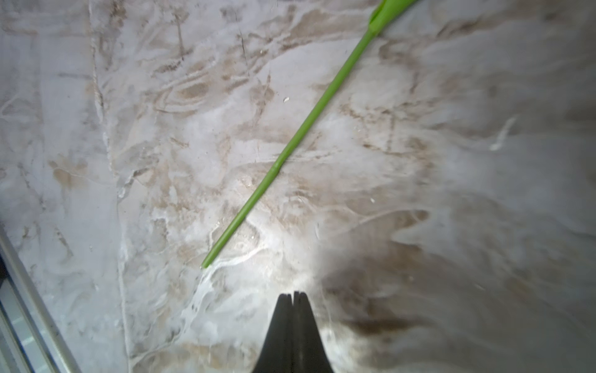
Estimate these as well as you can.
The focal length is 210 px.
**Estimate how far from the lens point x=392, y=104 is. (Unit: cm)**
11.1 cm

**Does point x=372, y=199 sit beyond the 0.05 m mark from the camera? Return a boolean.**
true

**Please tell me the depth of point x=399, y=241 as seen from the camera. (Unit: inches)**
4.2 in

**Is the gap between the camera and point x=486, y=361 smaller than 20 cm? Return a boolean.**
true

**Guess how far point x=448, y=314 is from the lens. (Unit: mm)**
100 mm

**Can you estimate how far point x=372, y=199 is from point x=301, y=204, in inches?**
1.6 in

